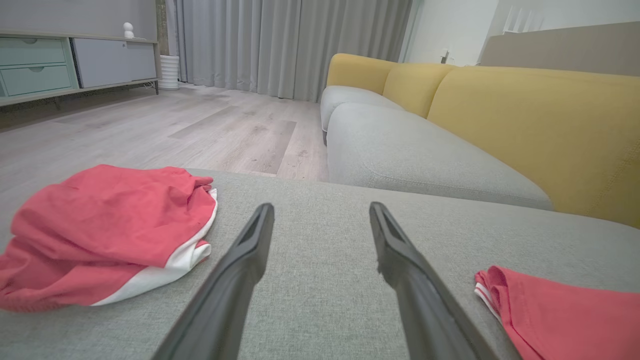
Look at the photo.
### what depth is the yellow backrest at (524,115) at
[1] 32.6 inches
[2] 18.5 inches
[1]

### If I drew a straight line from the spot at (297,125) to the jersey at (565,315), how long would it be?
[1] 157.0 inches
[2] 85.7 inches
[2]

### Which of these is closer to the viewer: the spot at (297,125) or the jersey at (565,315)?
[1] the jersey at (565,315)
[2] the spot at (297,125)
[1]

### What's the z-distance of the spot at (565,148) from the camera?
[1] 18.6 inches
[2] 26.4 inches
[2]

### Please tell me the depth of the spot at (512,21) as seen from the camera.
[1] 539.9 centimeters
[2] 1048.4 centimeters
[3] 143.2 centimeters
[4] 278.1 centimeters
[3]

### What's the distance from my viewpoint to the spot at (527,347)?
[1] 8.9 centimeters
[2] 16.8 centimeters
[2]

